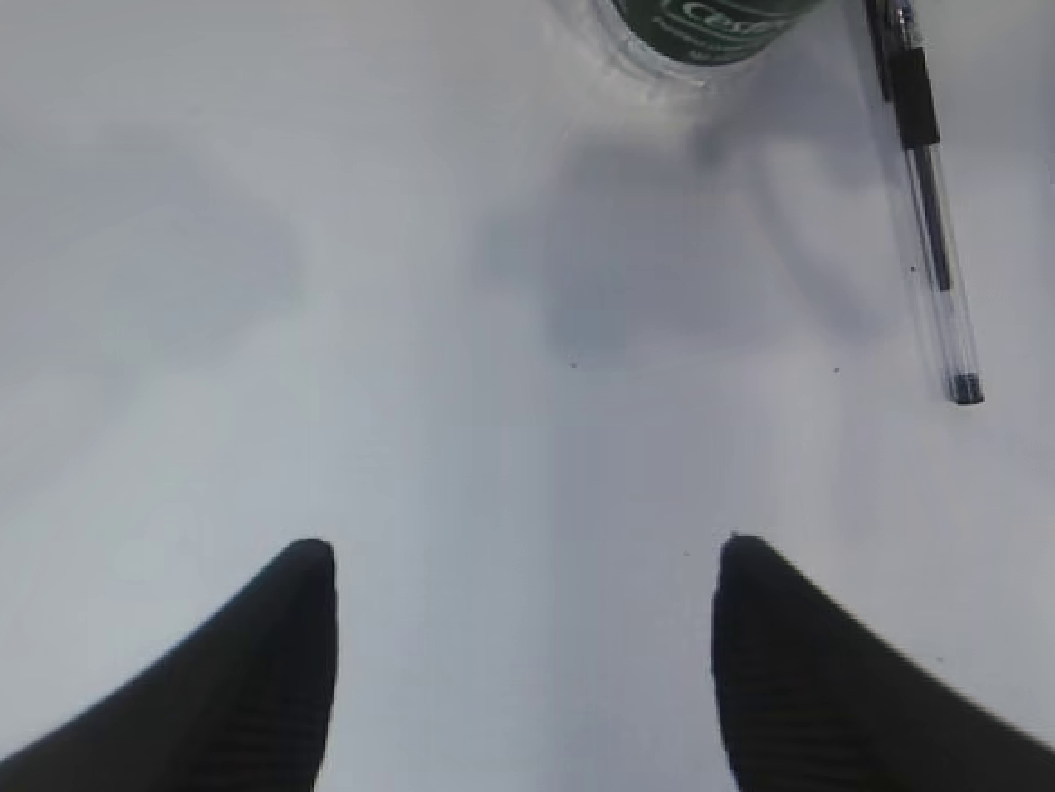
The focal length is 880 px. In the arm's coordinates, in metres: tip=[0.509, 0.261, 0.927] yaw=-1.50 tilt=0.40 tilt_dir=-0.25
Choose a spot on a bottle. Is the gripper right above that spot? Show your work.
Bottle: pixel (688, 26)
Where the gripper would land: (454, 475)
Error right in the picture ≈ 0.052 m
Error up in the picture ≈ 0.118 m
Picture right, in the arm's axes = (cos(yaw), sin(yaw)) = (cos(-1.50), sin(-1.50)) = (0.071, -0.997)
Picture up, in the arm's axes = (-sin(yaw), cos(yaw)) = (0.997, 0.071)
Move = error right × picture right + error up × picture up = 0.052 × (0.071, -0.997) + 0.118 × (0.997, 0.071) = (0.121, -0.043) m
Target = tip + move = (0.509, 0.261) + (0.121, -0.043) = (0.630, 0.218) m
Length of the move = √(0.121² + (-0.043)²) = 0.128 m
Lined up (within 0.02 m)? 0.128 ≥ 0.02, so no
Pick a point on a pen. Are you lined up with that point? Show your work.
Pen: pixel (897, 44)
Where the gripper would land: (454, 475)
Error right in the picture ≈ 0.135 m
Error up in the picture ≈ 0.134 m
Picture right, in the arm's axes = (cos(yaw), sin(yaw)) = (cos(-1.50), sin(-1.50)) = (0.071, -0.997)
Picture up, in the arm's axes = (-sin(yaw), cos(yaw)) = (0.997, 0.071)
Move = error right × picture right + error up × picture up = 0.135 × (0.071, -0.997) + 0.134 × (0.997, 0.071) = (0.143, -0.125) m
Target = tip + move = (0.509, 0.261) + (0.143, -0.125) = (0.652, 0.136) m
Length of the move = √(0.143² + (-0.125)²) = 0.190 m
Lined up (within 0.02 m)? 0.190 ≥ 0.02, so no
